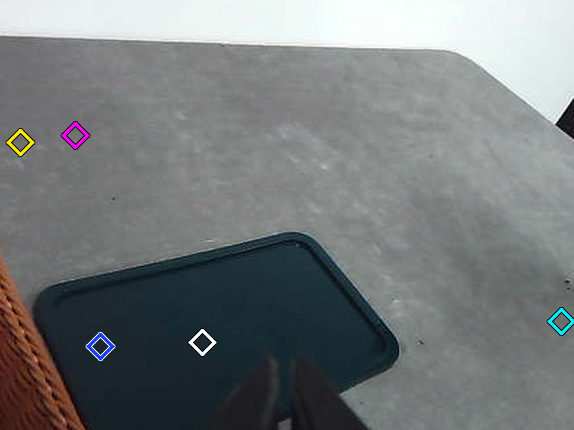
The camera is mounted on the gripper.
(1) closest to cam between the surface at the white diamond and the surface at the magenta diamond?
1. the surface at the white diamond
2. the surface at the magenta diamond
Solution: 1
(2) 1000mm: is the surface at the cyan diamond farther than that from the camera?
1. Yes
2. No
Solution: 2
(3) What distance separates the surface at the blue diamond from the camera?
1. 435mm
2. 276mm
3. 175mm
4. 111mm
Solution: 1
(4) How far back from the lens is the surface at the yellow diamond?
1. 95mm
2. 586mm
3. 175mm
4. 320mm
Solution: 2
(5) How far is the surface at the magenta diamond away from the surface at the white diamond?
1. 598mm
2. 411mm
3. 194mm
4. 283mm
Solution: 4
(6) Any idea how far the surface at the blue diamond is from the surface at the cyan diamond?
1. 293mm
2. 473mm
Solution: 2
